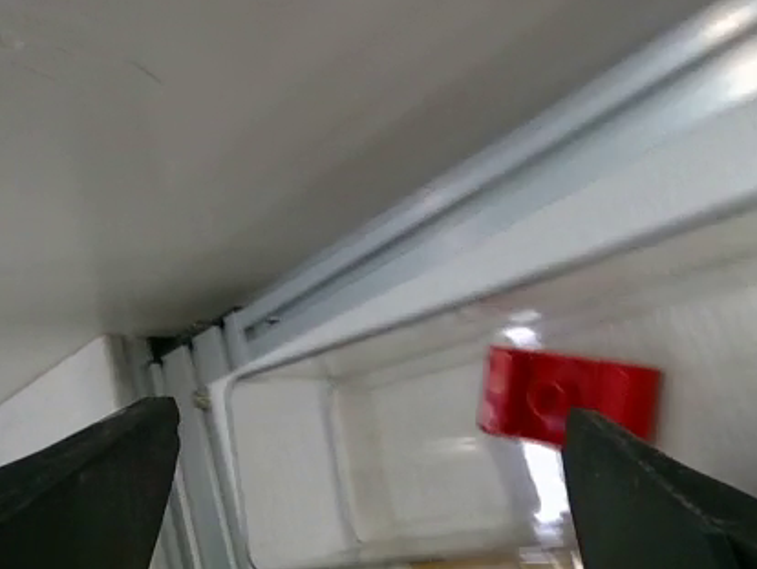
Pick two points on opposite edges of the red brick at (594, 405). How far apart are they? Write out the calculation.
True size ≈ 5.9 cm
Opposite edges: (483, 390), (657, 414)
Apparent size = sqrt((657 - 483)^2 + (414 - 390)^2) = 176 px
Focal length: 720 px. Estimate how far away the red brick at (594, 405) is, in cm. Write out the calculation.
Depth = focal length * true size / apparent size = 720 * 5.9 / 176 = 24.1 cm
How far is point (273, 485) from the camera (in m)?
0.353
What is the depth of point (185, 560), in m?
0.402
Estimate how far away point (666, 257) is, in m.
0.245
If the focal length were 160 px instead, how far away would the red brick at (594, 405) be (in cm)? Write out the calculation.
Depth = focal length * true size / apparent size = 160 * 5.9 / 176 = 5.4 cm
